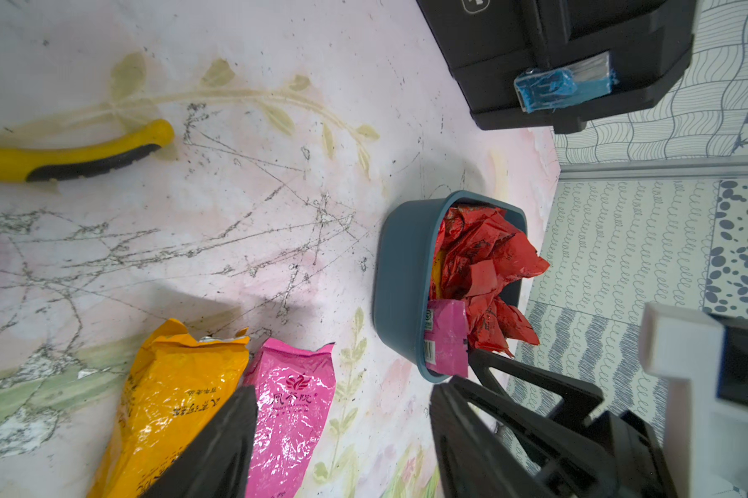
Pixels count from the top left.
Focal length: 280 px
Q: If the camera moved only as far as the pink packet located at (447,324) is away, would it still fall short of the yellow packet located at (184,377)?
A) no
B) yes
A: A
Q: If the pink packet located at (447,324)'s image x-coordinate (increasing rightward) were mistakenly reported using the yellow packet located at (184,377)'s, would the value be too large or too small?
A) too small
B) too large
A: A
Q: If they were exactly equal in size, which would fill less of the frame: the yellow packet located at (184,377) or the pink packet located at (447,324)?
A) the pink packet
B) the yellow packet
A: A
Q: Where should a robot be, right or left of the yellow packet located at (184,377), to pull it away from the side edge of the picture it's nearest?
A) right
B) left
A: A
